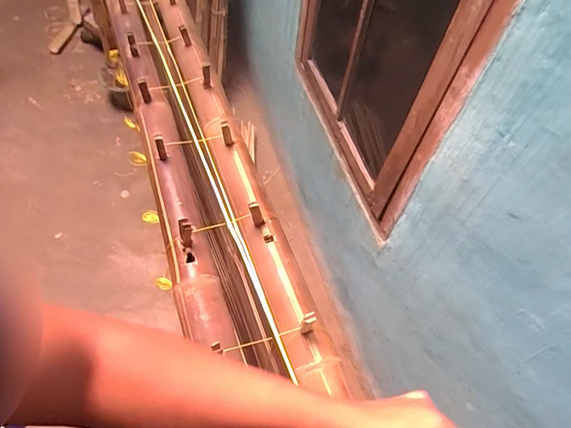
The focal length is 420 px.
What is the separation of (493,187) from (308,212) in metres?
1.075

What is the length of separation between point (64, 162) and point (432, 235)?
1.556 m

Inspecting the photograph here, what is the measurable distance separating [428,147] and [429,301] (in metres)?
0.300

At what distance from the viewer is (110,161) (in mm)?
1777

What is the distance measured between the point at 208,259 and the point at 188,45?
57.2 cm

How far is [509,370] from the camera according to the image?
0.651 meters

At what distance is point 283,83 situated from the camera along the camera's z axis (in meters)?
1.714

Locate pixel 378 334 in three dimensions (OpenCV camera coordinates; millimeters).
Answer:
(252, 330, 1166)

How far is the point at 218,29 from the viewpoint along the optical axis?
2.069 metres

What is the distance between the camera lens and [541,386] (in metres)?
0.598

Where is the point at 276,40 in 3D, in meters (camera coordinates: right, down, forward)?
(-0.039, -0.689, 1.657)

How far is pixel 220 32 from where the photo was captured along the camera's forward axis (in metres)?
2.088

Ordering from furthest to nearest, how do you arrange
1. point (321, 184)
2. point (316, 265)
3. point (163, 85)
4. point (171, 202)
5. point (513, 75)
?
point (316, 265), point (321, 184), point (163, 85), point (171, 202), point (513, 75)

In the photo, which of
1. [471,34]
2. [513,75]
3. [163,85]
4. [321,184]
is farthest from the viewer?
[321,184]

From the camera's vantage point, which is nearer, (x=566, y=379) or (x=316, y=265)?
(x=566, y=379)

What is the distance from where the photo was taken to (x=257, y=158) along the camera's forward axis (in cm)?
197.4

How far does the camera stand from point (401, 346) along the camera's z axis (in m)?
1.036

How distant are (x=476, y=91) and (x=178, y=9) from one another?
2.502ft

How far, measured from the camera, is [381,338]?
3.774 ft

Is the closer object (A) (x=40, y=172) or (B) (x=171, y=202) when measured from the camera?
(B) (x=171, y=202)

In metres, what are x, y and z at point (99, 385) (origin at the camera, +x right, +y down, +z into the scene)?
(-0.158, 0.145, 0.343)

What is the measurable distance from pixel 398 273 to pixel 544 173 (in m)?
0.472

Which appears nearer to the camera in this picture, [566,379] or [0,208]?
[566,379]
